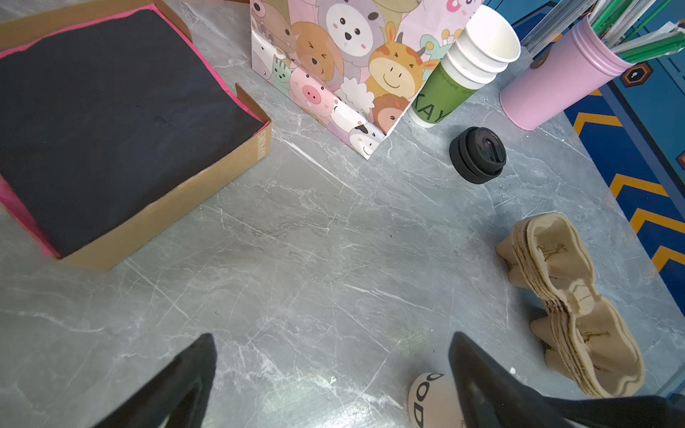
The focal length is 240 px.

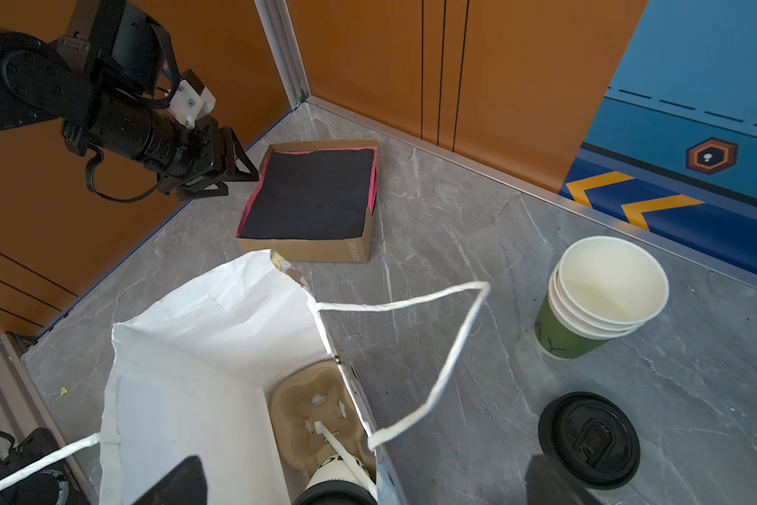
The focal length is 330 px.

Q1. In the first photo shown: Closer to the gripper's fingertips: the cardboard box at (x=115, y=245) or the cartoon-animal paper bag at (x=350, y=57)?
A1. cardboard box

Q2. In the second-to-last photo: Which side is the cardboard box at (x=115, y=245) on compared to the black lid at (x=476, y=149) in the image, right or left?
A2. left

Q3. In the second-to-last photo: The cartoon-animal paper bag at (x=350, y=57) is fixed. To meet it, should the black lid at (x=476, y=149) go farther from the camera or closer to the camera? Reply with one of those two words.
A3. closer

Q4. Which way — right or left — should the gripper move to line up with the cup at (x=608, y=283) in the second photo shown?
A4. right

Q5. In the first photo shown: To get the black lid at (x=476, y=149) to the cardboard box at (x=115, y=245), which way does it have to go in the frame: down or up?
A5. down

